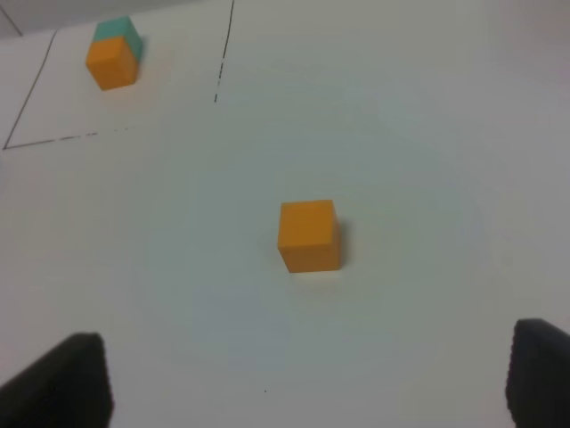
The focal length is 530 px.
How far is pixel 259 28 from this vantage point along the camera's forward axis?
2.071 ft

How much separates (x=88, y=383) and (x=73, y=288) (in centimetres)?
38.1

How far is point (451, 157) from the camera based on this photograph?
446 mm

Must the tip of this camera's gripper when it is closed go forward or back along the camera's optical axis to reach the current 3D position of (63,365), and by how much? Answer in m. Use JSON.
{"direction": "back", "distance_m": 0.020}

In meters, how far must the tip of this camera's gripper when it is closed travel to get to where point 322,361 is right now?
0.257

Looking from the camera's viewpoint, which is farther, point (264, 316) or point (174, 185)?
point (174, 185)

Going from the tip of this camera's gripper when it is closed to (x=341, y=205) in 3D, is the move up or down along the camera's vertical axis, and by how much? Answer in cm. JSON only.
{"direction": "up", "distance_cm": 4.1}

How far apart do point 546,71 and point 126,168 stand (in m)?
0.402

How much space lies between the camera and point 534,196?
0.404m

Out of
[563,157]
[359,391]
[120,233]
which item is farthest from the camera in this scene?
[120,233]

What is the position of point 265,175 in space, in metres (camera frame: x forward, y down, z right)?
(0.487, -0.038, -0.016)

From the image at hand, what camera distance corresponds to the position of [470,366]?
34.1 cm

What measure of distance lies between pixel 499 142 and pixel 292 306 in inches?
8.55

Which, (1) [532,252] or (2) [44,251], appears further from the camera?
(2) [44,251]

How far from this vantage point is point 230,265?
43.5cm

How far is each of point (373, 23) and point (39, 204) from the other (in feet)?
1.294

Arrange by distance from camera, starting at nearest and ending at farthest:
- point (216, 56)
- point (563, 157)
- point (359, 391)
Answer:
point (359, 391) < point (563, 157) < point (216, 56)

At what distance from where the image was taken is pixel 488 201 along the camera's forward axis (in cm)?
41.2

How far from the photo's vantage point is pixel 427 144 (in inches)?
18.17

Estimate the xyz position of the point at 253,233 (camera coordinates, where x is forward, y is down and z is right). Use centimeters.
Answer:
(45.0, 1.3, -2.5)

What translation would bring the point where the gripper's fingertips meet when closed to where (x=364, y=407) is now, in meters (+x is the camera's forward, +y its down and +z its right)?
(0.222, 0.090, 0.047)

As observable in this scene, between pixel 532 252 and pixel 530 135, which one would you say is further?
pixel 530 135

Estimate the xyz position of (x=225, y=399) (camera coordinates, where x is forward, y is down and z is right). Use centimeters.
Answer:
(36.8, 12.4, -3.9)

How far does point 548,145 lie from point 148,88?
1.370ft

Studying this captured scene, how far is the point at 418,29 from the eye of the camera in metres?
0.558

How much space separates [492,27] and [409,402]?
0.380m

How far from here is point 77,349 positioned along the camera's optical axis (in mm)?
106
